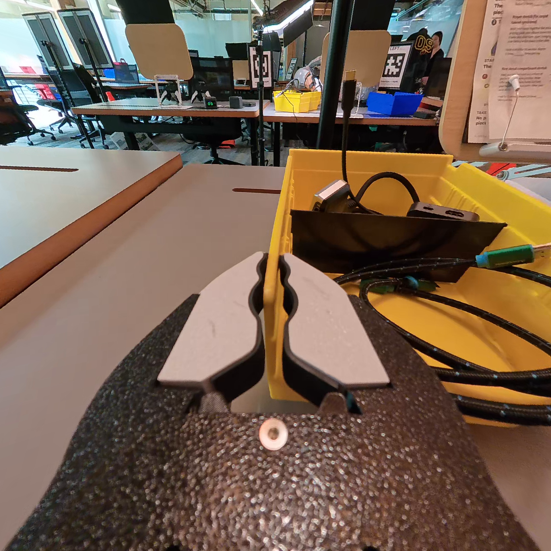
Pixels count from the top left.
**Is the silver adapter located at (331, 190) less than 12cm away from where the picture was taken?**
No

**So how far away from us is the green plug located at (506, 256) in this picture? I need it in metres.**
0.182m from the camera.

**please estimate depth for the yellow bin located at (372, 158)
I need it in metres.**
I'd estimate 0.306m.

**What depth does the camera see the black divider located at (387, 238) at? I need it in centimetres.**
Its depth is about 22.8cm.

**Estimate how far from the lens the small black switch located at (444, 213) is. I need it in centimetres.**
23.2cm or so.

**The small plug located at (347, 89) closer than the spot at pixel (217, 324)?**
No

